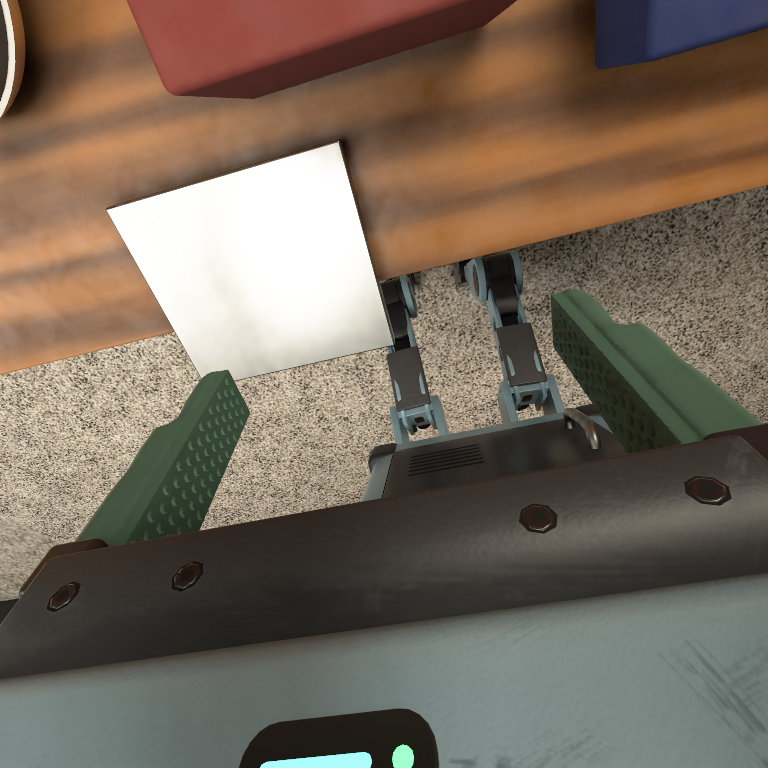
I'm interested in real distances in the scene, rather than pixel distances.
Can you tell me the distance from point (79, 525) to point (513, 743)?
2.492 m

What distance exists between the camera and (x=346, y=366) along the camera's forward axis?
1.552 m

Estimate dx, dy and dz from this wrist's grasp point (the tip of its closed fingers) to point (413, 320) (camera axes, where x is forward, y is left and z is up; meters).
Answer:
(1.304, -0.097, 0.202)

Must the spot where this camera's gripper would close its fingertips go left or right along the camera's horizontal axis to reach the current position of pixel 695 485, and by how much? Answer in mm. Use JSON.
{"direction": "right", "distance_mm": 38}

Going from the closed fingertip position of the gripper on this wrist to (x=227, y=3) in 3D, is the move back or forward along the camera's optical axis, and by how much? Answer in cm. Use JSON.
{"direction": "forward", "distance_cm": 3.2}

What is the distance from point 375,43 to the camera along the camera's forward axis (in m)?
0.228

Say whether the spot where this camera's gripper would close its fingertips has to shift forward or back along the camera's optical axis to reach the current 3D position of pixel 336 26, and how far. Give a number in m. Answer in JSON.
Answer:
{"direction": "forward", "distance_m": 0.036}

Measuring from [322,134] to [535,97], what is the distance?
16.3 cm

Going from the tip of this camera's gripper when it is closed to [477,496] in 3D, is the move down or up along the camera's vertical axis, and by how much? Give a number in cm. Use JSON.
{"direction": "down", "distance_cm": 2.5}

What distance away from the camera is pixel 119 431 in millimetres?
1709

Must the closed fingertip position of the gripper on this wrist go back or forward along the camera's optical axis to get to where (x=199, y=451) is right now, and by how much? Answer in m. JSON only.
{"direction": "back", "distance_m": 0.027}

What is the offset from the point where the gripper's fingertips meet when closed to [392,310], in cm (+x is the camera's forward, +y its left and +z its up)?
(74.7, -1.6, 14.2)

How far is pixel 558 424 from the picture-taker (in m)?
0.569

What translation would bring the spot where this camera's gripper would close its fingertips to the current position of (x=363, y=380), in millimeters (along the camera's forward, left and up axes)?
(1431, 76, 4)

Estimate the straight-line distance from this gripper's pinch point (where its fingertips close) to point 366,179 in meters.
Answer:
0.260

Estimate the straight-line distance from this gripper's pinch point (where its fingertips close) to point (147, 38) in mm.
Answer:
180

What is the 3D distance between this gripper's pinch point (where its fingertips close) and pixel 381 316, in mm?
259

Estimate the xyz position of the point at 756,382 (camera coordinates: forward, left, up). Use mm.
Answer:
(1589, -1351, 5)

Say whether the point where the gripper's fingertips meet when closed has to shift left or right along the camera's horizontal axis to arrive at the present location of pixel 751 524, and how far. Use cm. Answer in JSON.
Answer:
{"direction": "right", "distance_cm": 4.0}

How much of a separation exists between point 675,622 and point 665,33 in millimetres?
325
